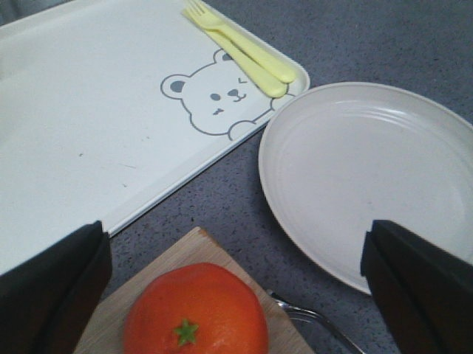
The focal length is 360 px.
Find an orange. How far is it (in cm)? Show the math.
Location: (197, 309)
Opposite edges: (131, 308), (261, 308)
Size in the image = 261 - 131 = 130 px
Actual size ≈ 6.3 cm
Distance from the camera = focal length × actual size / size in the image = 360 × 6.3 / 130 = 17.4 cm
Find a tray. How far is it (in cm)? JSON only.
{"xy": [109, 81], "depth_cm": 35.1}
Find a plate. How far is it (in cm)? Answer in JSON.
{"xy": [355, 154], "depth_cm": 31.1}
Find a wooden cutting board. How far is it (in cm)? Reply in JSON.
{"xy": [196, 247], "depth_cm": 23.9}
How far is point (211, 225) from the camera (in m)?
0.267
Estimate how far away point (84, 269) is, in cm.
9.1
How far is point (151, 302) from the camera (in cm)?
17.2
